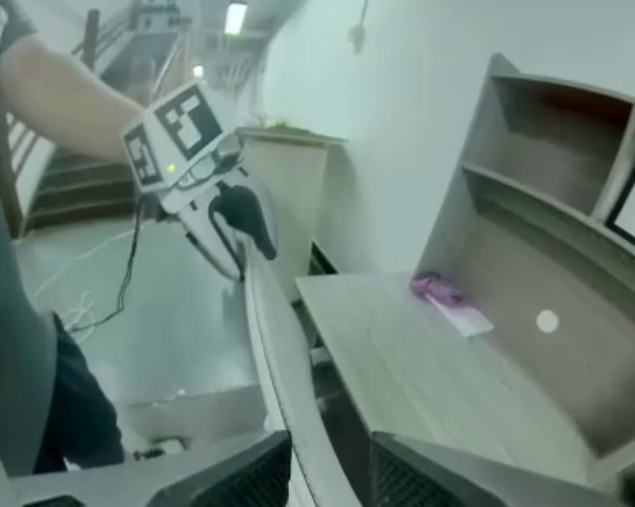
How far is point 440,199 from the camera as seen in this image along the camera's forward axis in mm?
753

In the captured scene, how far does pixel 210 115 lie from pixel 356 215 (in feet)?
3.54

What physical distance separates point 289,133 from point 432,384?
2.814ft

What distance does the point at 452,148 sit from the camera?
705mm

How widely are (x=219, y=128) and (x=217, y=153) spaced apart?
0.02m

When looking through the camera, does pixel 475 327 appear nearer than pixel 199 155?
No

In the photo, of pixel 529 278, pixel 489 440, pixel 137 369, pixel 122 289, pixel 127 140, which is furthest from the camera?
pixel 122 289

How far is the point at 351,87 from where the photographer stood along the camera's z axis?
1.28 meters

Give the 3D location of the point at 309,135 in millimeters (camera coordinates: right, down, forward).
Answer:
(-31, -417, 860)

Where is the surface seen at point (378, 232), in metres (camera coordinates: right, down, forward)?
(0.262, -0.097, 1.068)

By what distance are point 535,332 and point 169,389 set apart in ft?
3.66

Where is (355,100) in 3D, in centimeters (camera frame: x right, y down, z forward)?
(18.8, -81.8, 125.4)

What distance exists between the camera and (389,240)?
1.00m

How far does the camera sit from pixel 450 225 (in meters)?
0.61

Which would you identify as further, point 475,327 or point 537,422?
point 475,327

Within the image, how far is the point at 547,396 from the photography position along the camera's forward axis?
0.35m

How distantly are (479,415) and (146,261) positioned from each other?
5.756ft

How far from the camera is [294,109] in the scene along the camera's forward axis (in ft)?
7.24

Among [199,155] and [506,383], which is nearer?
[199,155]

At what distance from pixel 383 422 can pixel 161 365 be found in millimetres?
870

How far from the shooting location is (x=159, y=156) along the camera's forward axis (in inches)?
7.17

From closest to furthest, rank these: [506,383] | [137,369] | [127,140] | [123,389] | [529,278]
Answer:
[127,140]
[506,383]
[529,278]
[123,389]
[137,369]

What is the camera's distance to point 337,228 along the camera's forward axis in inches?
55.99
